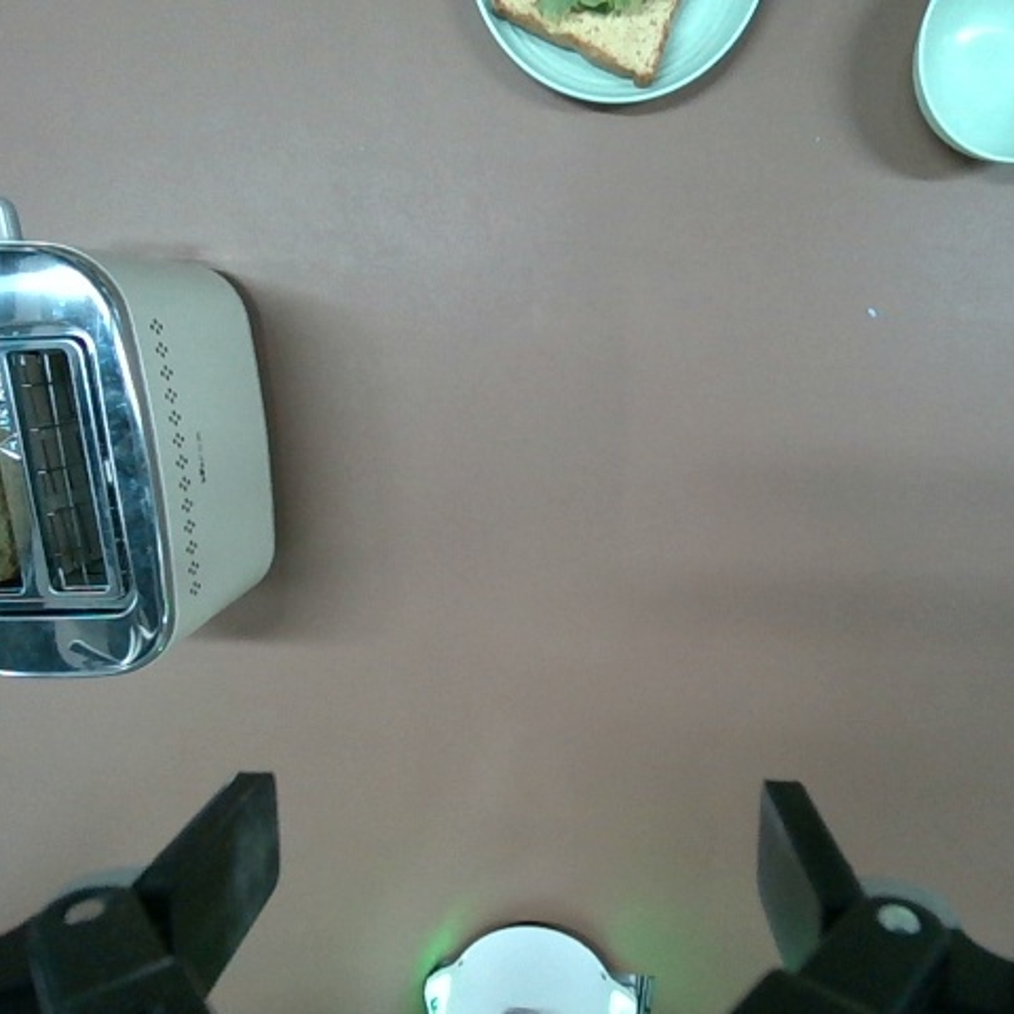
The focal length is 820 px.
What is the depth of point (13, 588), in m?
0.48
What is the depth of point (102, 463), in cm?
45.3
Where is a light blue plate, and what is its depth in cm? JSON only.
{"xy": [586, 83], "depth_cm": 55.0}
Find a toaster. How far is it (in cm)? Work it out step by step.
Position in the image: (110, 364)
Edges: (54, 244), (111, 672)
Size in pixels = √((111 − 54)² + (672 − 244)²) = 432 px
Actual size ≈ 24.6 cm
Depth = focal length × actual size ÷ size in pixels = 820 × 24.6 ÷ 432 = 46.7 cm
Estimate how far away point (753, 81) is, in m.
0.56
